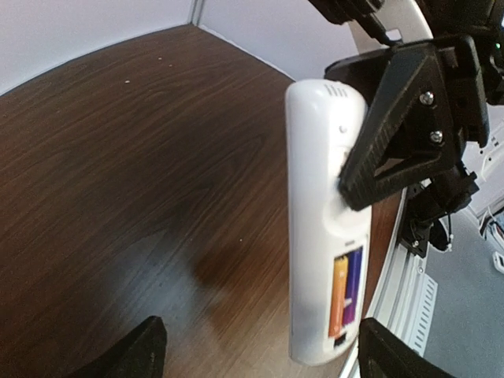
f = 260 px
- Need the left-right offset of the orange battery at 340,273 wrt the fingertips.
- For the orange battery at 340,273: 0.034 m right.
- How far forward along the gripper's axis does the orange battery at 340,273 sit relative to the gripper's fingertips?
- Roughly 0.021 m ahead of the tips.
